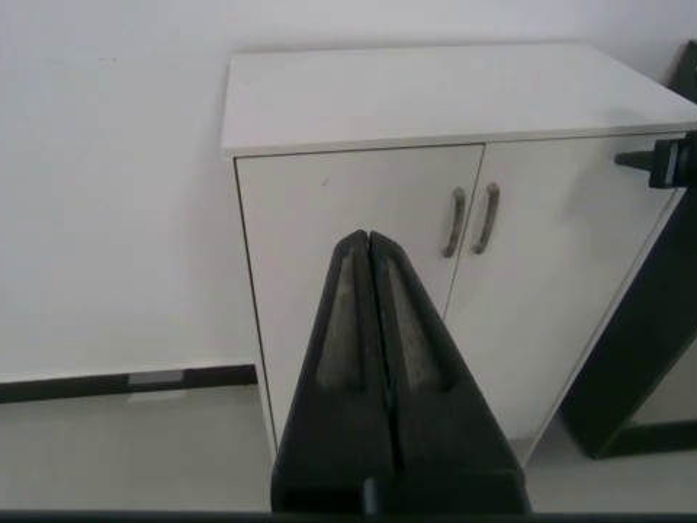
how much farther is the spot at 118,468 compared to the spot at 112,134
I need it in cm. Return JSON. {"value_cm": 25.0}
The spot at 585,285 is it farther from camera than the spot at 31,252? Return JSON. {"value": false}
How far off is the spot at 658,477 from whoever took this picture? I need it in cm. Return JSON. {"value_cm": 93.8}
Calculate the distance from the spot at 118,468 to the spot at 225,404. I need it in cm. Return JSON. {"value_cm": 23.7}
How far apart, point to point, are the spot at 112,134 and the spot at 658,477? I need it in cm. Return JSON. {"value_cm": 115.5}
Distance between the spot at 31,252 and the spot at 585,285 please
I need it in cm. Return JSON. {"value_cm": 84.0}
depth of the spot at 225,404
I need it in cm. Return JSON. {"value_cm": 101.1}
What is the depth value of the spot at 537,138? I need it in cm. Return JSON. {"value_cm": 45.7}
